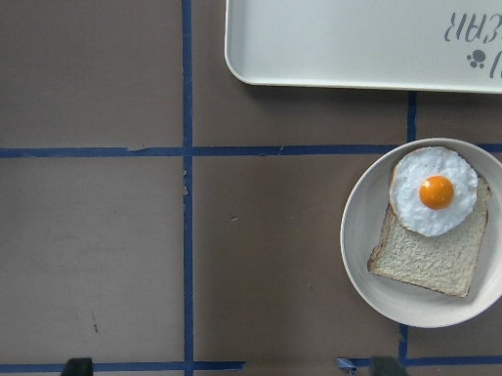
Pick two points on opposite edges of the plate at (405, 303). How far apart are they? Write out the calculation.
True size ≈ 19.4 cm
Edges: (420, 141), (420, 326)
Size in pixels = 326 - 141 = 185 px
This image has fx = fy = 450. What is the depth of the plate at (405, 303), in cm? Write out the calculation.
Distance from the camera = focal length * true size / size in pixels = 450 * 19.4 / 185 = 47.2 cm
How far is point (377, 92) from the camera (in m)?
0.48
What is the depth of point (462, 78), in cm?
47.9
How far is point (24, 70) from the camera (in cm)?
47.3
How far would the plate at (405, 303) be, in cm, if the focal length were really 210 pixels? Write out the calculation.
Distance from the camera = focal length * true size / size in pixels = 210 * 19.4 / 185 = 22.0 cm
